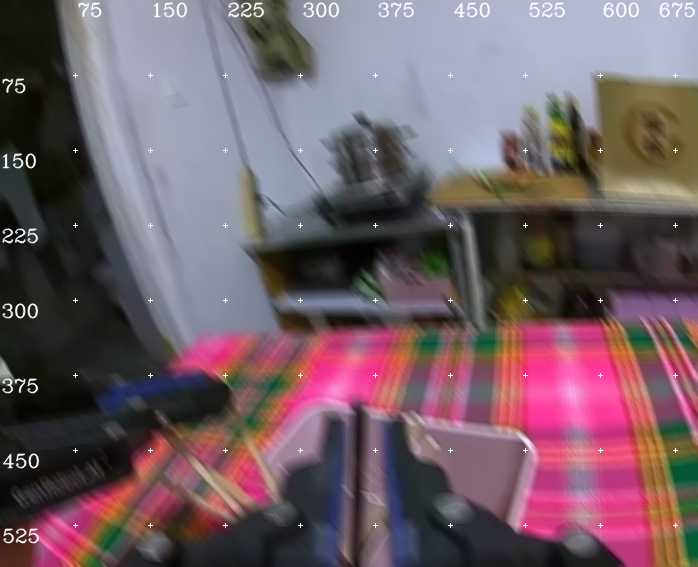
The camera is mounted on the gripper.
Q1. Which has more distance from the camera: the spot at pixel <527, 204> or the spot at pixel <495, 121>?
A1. The farther one is the spot at pixel <495, 121>.

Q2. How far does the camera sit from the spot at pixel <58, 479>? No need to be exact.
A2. It's 9 centimeters away.

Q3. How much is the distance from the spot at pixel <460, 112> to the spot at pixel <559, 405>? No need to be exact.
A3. About 123 centimeters.

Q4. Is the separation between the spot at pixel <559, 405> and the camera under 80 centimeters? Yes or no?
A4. yes

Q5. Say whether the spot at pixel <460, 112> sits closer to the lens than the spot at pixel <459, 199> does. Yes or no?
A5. no

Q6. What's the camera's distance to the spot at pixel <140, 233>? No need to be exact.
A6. It's about 110 centimeters away.

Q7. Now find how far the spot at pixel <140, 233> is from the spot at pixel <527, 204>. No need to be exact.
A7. My estimate is 107 centimeters.

